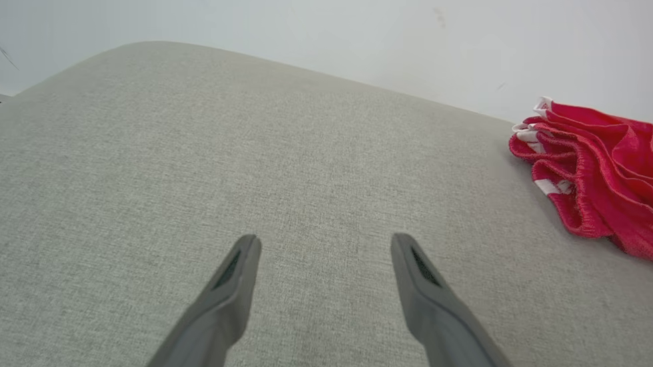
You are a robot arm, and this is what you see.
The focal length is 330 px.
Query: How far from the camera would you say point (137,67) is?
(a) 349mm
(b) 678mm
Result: a
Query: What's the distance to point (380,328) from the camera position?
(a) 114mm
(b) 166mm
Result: b
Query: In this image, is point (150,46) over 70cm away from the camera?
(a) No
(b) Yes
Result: a
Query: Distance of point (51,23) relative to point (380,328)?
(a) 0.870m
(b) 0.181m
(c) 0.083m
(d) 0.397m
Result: a
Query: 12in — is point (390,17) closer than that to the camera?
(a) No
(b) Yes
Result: a
